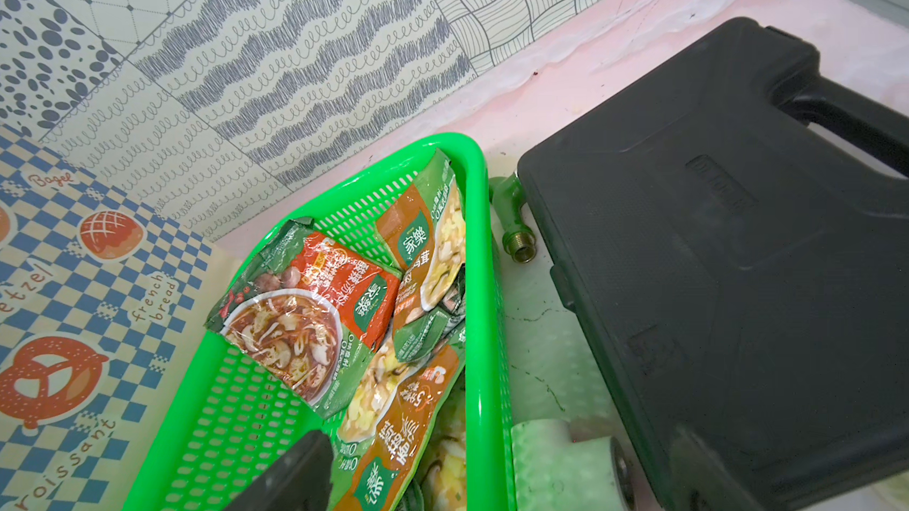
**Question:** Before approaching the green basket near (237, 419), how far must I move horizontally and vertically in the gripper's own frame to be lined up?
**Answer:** Left: 0.203 m; down: 0.155 m

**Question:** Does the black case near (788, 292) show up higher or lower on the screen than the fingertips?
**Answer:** Higher

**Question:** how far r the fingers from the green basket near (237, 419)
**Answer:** 0.287 m

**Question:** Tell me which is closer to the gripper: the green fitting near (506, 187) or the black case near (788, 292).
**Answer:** The black case

